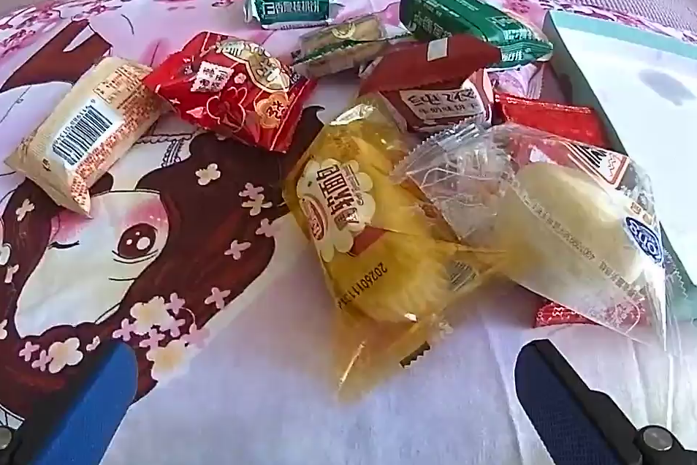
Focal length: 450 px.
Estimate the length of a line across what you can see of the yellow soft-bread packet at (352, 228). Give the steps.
True size ~ 8.1 cm
Edge pixels: (306, 152), (424, 347)
Size in pixels = sqrt((424 - 306)**2 + (347 - 152)**2) = 228 px
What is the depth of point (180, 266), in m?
0.187
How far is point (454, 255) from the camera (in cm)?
14.2
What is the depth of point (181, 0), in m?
0.357
